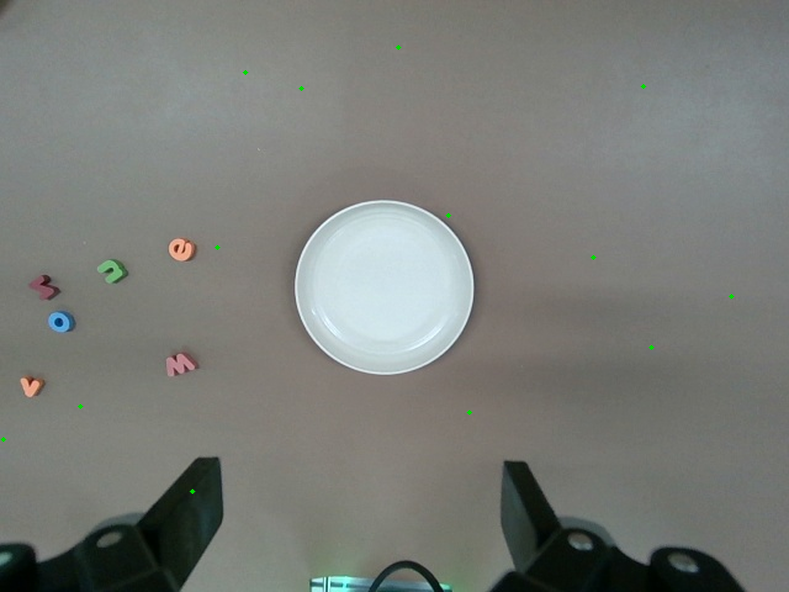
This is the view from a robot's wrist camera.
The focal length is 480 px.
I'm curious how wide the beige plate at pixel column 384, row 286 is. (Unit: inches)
Somewhere near 7.9 inches.
